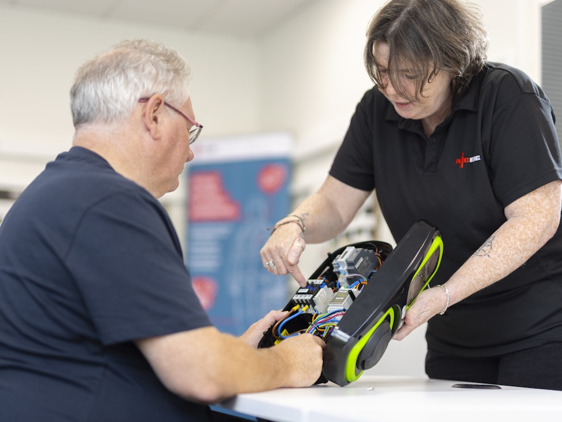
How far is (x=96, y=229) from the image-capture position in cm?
96

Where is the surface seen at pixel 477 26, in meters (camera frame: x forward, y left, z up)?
(1.58, -0.49, 0.46)

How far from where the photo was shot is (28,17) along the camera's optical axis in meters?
5.26

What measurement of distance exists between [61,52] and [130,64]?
4599 mm

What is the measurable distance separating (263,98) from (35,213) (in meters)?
5.14

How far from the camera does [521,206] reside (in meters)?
1.42

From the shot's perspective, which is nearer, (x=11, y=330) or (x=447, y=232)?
(x=11, y=330)

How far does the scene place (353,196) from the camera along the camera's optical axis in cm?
189

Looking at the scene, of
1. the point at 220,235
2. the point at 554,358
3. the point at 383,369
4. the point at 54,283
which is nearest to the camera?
the point at 54,283

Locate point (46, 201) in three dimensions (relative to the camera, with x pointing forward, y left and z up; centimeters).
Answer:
(101, 37, 1)

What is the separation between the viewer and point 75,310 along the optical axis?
98 cm

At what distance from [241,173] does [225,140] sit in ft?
1.09

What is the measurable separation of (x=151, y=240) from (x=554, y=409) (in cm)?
70

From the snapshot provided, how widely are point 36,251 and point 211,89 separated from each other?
5039 millimetres

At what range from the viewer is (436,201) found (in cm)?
159

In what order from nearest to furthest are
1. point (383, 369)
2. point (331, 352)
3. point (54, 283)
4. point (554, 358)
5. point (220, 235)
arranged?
1. point (54, 283)
2. point (331, 352)
3. point (554, 358)
4. point (383, 369)
5. point (220, 235)

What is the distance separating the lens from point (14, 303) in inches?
39.6

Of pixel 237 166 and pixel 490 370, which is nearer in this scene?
pixel 490 370

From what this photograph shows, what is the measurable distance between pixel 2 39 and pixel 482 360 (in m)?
4.85

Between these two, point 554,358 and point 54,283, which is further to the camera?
point 554,358

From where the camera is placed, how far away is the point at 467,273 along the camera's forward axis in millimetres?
1352

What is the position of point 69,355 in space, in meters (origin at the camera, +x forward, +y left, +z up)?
(0.98, 0.33, -0.22)

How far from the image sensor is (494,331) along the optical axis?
1547 mm
